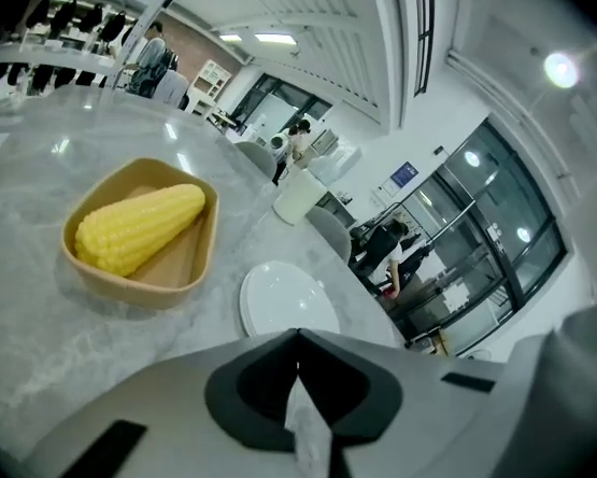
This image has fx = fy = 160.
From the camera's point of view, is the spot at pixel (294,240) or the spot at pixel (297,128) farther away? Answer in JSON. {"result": "spot at pixel (297,128)"}
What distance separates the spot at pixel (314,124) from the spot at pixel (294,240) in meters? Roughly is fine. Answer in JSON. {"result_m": 3.2}
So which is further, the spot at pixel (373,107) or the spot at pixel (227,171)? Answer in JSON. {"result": "spot at pixel (373,107)"}
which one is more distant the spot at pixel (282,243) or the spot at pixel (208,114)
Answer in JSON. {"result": "spot at pixel (208,114)"}
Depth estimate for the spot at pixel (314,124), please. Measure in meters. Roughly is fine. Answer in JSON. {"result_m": 2.7}
